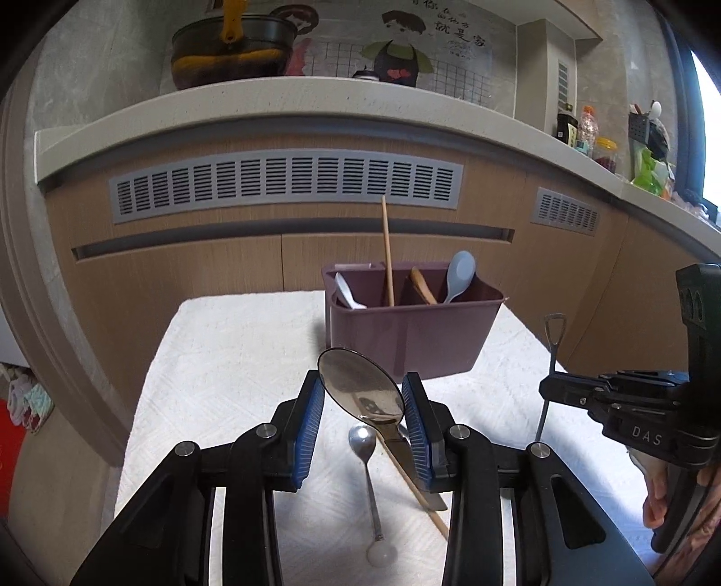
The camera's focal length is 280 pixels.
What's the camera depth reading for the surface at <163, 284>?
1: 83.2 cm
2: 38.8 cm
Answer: 2: 38.8 cm
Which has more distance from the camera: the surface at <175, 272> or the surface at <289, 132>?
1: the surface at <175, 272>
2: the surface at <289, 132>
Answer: 1: the surface at <175, 272>
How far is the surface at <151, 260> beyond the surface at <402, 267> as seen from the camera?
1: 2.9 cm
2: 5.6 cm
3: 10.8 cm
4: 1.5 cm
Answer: 2: 5.6 cm
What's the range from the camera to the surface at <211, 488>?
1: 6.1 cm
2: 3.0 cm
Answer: 1: 6.1 cm
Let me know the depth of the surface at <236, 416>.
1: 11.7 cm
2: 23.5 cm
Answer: 2: 23.5 cm
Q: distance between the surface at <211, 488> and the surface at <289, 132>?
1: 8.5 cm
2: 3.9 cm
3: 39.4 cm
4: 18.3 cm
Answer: 3: 39.4 cm
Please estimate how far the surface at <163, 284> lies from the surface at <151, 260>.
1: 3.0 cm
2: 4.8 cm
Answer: 2: 4.8 cm
